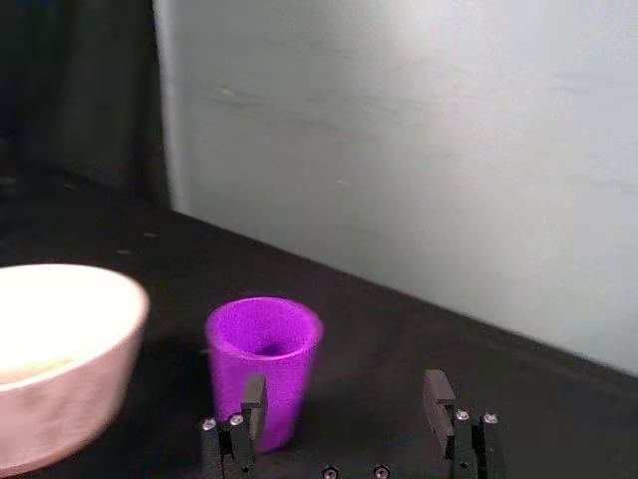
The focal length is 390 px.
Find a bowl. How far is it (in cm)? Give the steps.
Position in the image: (72, 318)
Edges: (74, 264), (74, 452)
Size in the image = 452 - 264 = 188 px
True size ≈ 12.5 cm
Depth = focal length * true size / size in the image = 390 * 12.5 / 188 = 25.9 cm
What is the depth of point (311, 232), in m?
0.88
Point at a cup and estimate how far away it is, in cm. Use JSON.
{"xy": [269, 336], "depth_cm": 27.4}
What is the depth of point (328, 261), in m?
0.88
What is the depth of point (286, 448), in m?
0.27
